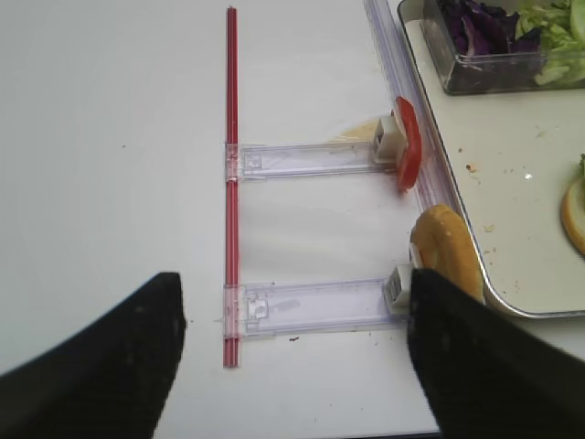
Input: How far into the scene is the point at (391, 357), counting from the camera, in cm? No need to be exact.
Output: 31 cm
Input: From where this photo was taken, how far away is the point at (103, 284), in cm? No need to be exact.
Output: 34 cm
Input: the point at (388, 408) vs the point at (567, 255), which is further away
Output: The point at (567, 255)
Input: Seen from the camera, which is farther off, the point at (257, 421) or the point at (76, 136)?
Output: The point at (76, 136)
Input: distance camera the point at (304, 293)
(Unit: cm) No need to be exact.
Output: 34 cm
